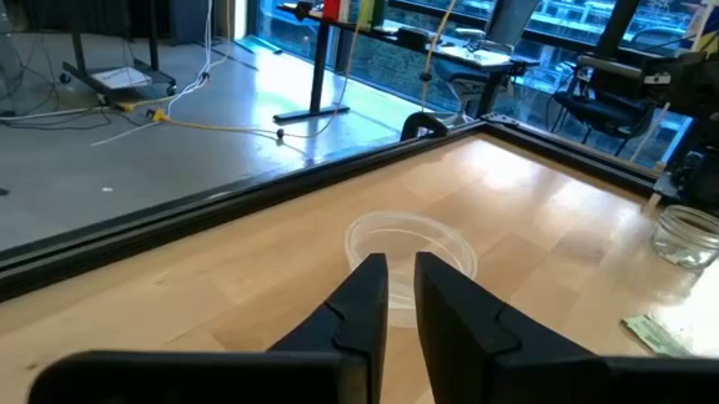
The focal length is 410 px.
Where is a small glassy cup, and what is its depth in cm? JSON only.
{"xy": [693, 236], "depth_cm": 46.5}
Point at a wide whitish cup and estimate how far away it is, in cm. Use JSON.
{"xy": [407, 241], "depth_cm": 37.5}
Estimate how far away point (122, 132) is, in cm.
250.4
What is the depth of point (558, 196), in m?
0.601
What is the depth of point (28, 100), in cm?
265.6
